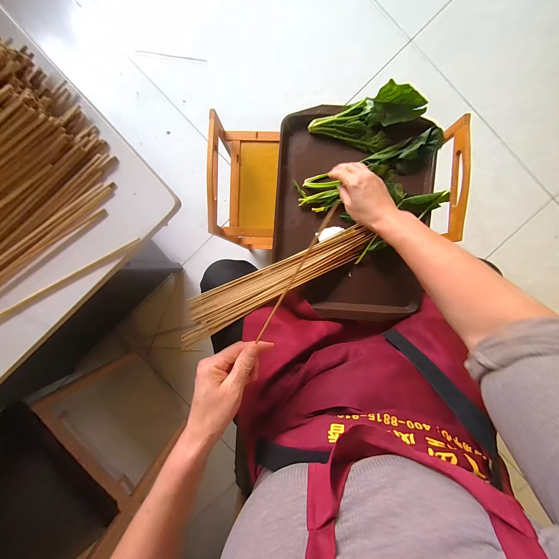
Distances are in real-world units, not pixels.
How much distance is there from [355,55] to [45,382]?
1.63 metres

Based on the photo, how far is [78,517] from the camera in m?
0.72

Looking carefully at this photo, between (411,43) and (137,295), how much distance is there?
1.49 meters

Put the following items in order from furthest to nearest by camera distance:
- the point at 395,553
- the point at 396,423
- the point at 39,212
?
1. the point at 396,423
2. the point at 39,212
3. the point at 395,553

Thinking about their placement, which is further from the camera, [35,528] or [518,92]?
[518,92]

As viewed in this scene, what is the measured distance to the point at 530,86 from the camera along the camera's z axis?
0.90 metres

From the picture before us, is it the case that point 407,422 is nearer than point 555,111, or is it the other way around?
point 407,422

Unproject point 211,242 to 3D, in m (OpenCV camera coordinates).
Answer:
(-0.263, -0.144, 0.945)

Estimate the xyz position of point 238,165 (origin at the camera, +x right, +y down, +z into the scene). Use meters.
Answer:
(-0.090, -0.247, 0.527)

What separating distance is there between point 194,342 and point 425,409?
378mm

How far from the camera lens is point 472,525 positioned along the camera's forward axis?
16.8 cm

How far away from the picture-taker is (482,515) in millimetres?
174

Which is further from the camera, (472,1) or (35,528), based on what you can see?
(472,1)

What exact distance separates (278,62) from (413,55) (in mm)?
505

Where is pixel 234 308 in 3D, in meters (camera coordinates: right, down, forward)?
(-0.088, 0.057, 0.471)

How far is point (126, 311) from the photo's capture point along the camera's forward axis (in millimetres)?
1081

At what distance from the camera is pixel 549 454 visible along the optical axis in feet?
0.59

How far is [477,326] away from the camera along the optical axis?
0.28m

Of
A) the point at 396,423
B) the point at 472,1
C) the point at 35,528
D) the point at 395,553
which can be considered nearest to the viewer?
the point at 395,553

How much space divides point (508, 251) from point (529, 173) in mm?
296

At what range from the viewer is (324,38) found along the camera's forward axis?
0.89 m

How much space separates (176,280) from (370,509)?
0.92 meters

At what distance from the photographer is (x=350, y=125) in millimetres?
485
